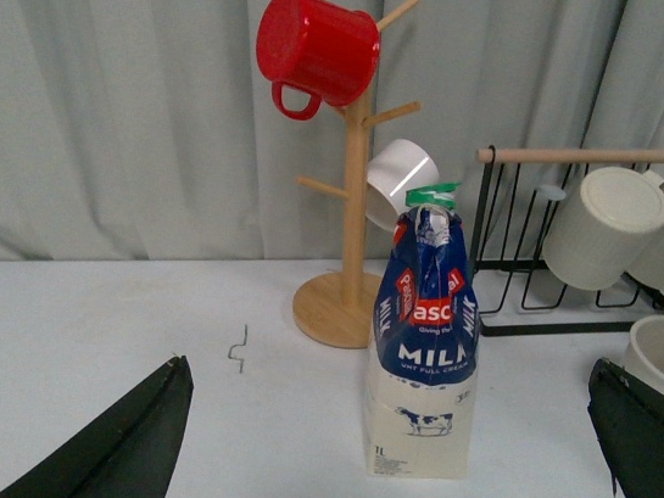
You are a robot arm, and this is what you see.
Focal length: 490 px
Work out how far the point at 368,438 is from the camera's viewpoint. Answer in a sentence. It's 351 mm away.
Determine whether the milk near 422,350 is located at a distance greater than 100 mm from the camera. True or false? true
what is distance of the point at 133,368 to the camera
Answer in a sentence. I'd say 458 mm.
How far from the camera would you say the point at 515,46 is? Answer in a sentence. The depth is 477 mm.
More than 180 mm between the camera and the point at 418,228? True or false? true
depth check: the point at 551,367 vs the point at 431,425, which is farther
Answer in a sentence. The point at 551,367, it's more distant.
what depth is the point at 335,319 at
Answer in a sentence. That's 500 mm.
